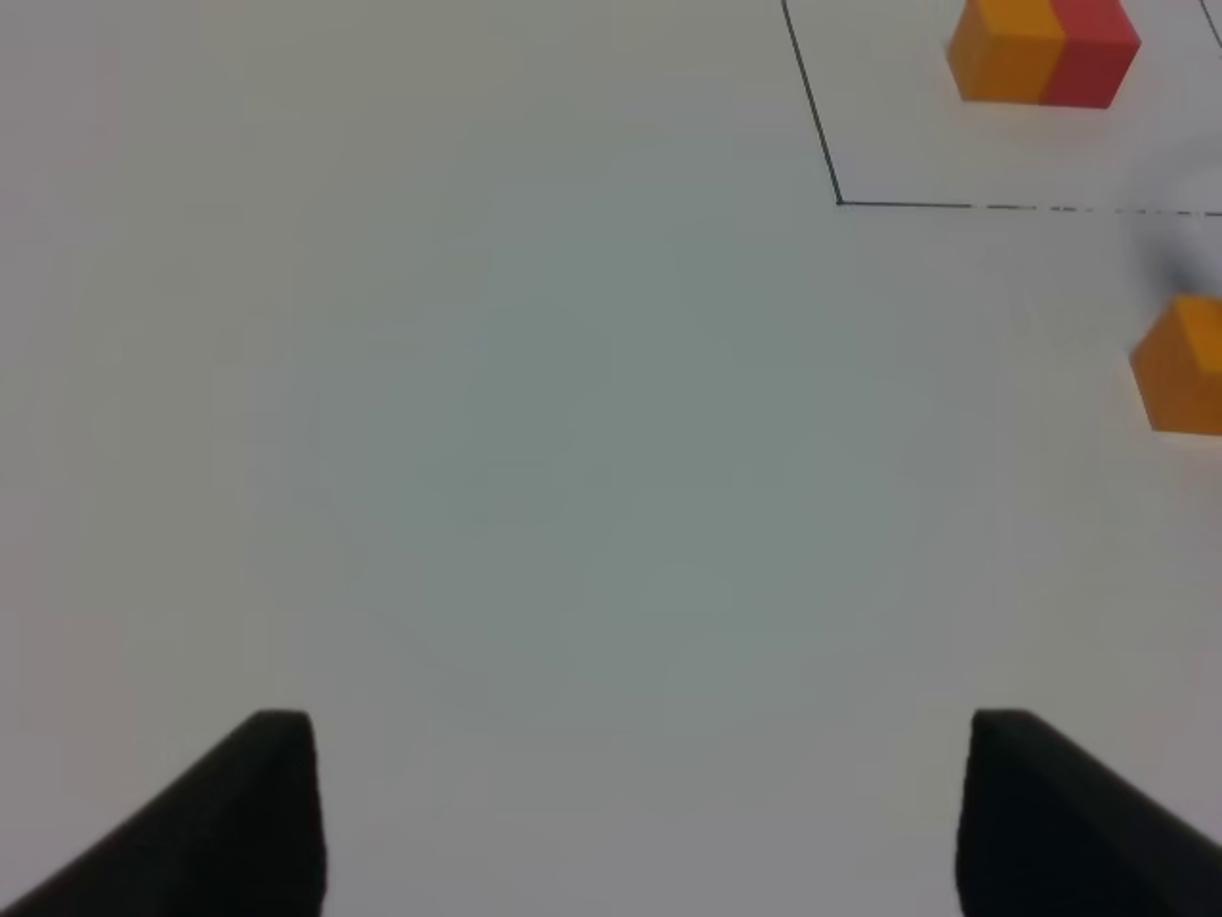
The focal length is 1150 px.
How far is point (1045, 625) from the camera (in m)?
0.40
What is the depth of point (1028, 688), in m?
0.39
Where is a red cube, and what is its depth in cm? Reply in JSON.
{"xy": [1100, 37], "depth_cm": 57.1}
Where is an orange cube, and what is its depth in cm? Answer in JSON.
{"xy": [1177, 362], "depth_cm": 46.0}
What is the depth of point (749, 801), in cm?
35.1
